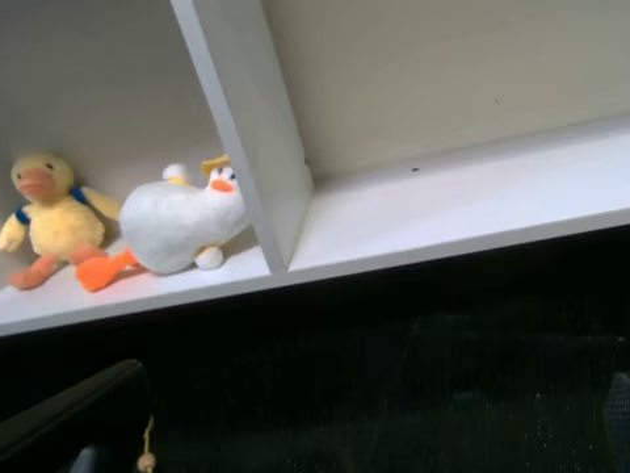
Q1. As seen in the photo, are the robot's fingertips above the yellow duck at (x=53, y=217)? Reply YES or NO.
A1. NO

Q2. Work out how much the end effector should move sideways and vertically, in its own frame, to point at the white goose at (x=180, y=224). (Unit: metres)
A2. left 0.140 m, then down 0.073 m

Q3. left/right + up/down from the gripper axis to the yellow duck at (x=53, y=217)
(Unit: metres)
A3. left 0.302 m, then down 0.105 m

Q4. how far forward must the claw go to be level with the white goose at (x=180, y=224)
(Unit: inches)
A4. 8.8 in

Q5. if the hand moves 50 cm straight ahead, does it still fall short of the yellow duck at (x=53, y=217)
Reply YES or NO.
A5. NO

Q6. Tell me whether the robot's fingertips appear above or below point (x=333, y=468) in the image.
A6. above

